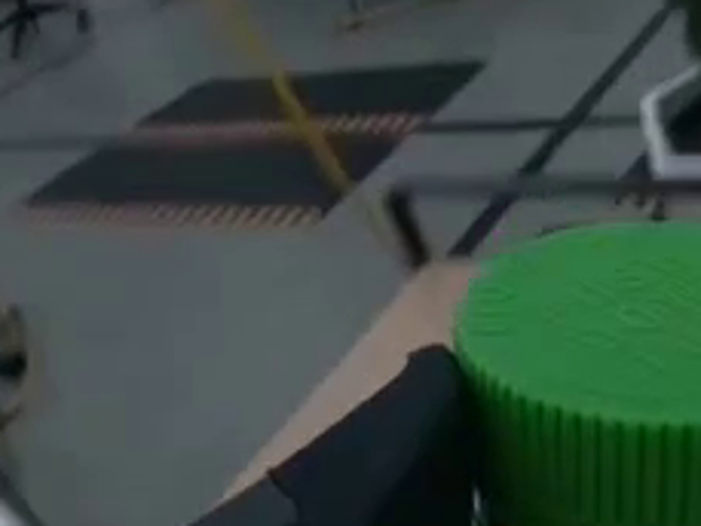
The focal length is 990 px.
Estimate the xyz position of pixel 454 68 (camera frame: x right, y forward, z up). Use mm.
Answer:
(354, 3330, 654)

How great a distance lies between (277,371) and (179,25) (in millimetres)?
3136

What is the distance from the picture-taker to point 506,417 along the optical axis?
0.093 meters

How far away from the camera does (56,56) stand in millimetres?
5234

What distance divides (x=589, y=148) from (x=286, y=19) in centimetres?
237.1

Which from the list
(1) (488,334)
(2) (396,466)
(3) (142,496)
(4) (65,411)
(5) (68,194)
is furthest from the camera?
(5) (68,194)

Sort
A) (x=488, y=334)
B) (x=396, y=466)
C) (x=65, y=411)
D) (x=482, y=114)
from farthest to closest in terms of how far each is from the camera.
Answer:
1. (x=482, y=114)
2. (x=65, y=411)
3. (x=488, y=334)
4. (x=396, y=466)

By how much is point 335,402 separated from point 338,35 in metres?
3.893

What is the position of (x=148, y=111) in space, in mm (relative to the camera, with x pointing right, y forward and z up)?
(-757, 4106, 594)

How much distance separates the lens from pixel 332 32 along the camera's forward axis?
415.7 centimetres

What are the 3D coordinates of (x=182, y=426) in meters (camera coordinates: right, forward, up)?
(-0.333, 2.200, -0.339)

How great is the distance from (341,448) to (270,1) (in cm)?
499.3

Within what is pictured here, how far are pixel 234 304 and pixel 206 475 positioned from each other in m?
0.618

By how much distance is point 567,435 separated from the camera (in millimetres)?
88

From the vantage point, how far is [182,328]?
2557mm

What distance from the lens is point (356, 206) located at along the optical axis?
9.075ft

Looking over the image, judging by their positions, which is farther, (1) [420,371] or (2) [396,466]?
(1) [420,371]

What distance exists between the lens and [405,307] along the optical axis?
0.343 meters

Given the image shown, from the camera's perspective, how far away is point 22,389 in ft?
8.482

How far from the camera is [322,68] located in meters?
3.797

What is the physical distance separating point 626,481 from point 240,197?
3.054 m

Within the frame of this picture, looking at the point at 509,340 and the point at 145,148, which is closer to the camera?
the point at 509,340
